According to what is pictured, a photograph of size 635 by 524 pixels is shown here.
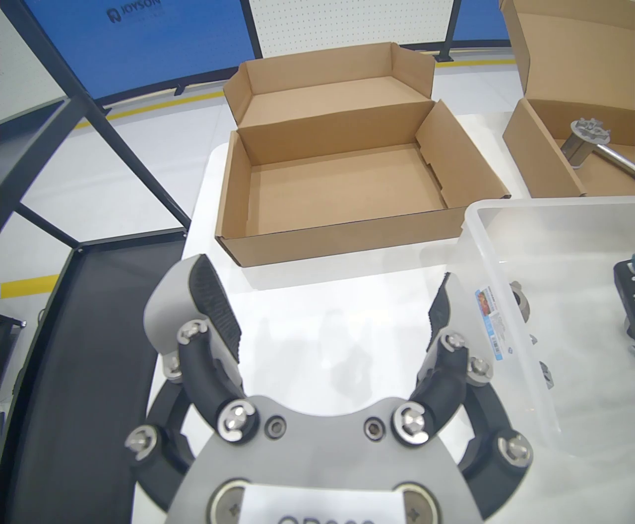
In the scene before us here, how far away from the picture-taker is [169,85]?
66.25 inches

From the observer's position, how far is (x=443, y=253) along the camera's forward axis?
0.970 feet

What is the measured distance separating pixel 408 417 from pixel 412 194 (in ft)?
1.120

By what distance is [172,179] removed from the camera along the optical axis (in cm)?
122.3

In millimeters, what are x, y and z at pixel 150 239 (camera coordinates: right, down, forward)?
(-501, -78, 727)

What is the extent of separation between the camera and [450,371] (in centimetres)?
7.5

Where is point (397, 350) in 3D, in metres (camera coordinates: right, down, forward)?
(0.091, 0.090, 0.247)

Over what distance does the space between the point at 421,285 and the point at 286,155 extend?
0.954 feet

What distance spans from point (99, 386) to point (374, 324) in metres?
0.519

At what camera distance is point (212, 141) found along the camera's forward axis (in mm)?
1352

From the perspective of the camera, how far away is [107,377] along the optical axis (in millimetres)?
428

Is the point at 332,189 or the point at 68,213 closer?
the point at 332,189

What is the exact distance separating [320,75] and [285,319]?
498 millimetres

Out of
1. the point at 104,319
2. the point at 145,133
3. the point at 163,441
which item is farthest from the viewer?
the point at 145,133

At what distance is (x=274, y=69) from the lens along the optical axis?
18.37 inches

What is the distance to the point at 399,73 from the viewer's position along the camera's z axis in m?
0.448

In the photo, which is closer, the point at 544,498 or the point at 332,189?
the point at 544,498
